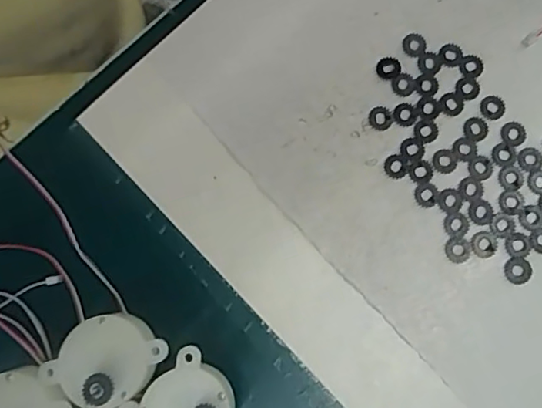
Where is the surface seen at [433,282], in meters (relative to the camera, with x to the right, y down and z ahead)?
(0.067, 0.032, 0.228)

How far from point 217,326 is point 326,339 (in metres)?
0.04

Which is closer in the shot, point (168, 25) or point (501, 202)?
point (501, 202)

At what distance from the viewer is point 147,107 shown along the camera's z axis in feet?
0.83

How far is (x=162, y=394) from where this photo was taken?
215 millimetres

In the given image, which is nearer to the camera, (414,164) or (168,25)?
(414,164)

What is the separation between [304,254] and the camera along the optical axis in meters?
0.24

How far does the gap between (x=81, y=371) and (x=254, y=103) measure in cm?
12.1

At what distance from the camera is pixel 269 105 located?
24.2 centimetres

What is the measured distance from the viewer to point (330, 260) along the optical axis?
235 mm

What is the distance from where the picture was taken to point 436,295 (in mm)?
228

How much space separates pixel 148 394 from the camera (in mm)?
217

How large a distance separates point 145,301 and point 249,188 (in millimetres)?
62

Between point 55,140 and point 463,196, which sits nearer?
point 463,196

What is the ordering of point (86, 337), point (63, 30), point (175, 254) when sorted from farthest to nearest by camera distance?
1. point (63, 30)
2. point (175, 254)
3. point (86, 337)

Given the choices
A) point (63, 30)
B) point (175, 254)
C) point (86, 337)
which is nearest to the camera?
point (86, 337)

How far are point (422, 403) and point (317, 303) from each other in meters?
0.06

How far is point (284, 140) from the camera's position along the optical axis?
9.44 inches

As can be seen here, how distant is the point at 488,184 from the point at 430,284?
0.05 meters

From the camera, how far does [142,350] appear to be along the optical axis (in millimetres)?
220

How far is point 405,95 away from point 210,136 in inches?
3.43

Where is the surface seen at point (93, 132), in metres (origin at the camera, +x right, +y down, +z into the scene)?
(-0.077, -0.032, 0.255)

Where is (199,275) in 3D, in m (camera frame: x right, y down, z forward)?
(-0.029, 0.029, 0.244)
